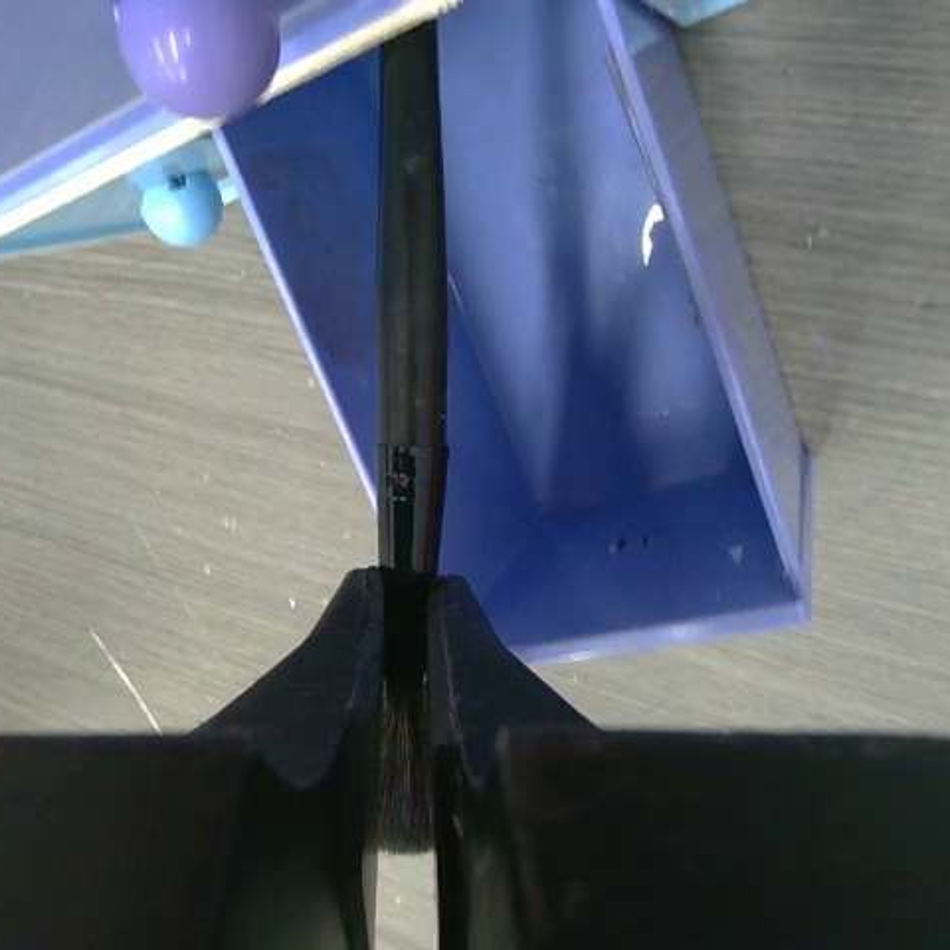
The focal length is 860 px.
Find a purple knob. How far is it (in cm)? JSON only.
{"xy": [200, 44], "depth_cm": 9.6}
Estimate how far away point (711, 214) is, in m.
0.162
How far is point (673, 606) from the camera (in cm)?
15.5
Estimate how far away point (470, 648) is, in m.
0.104
